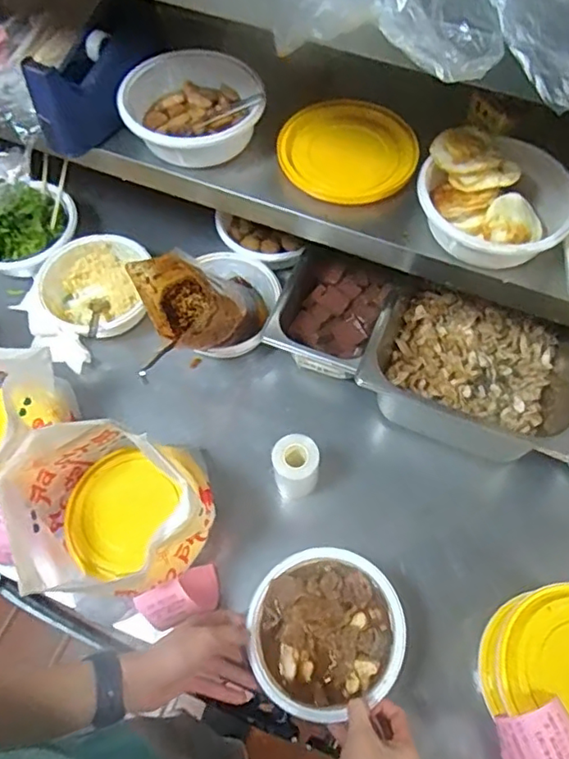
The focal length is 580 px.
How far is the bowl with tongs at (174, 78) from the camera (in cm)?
71.7
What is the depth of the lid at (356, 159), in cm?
71.1
